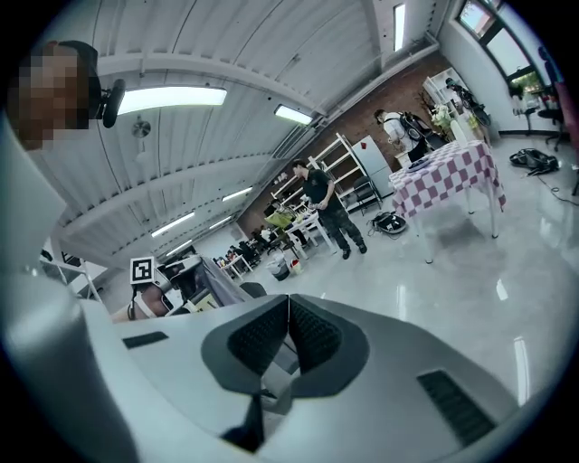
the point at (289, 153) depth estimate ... 4.2 meters
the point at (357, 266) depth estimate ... 1.7 meters
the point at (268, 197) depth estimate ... 5.4 meters
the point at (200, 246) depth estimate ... 4.6 meters
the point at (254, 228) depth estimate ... 5.6 meters
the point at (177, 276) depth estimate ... 0.3 meters
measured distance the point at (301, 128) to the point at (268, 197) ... 2.9 meters
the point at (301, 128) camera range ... 3.2 meters
